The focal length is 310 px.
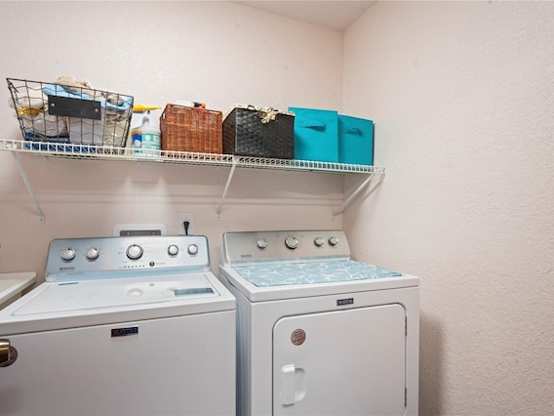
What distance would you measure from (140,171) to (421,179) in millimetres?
1491

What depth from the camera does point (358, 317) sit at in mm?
1247

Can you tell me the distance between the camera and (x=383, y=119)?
72.2 inches

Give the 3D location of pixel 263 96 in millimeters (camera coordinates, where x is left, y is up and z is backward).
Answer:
(82, 712, -2008)

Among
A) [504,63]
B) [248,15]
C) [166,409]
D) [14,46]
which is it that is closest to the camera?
[166,409]

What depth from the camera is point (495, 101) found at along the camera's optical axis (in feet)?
4.01

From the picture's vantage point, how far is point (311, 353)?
1.18 meters

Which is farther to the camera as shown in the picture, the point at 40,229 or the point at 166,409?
the point at 40,229

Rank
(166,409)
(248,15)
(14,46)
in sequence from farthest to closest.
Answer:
(248,15) → (14,46) → (166,409)

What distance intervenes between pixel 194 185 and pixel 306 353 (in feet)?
3.68

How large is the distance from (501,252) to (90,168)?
1.94 m

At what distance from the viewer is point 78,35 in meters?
1.64

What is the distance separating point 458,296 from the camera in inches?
54.0

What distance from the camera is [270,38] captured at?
6.66ft

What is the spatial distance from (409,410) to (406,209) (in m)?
0.93

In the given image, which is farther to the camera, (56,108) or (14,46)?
(14,46)

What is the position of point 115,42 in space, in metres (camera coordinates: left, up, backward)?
(0.86, 0.88, -1.70)

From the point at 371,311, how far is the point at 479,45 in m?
1.19

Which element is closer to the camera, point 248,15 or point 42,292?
point 42,292

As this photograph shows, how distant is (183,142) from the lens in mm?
1502

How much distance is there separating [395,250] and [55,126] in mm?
1715

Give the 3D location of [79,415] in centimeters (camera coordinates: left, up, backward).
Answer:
(58, -61, -93)

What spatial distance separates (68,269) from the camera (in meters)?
1.40
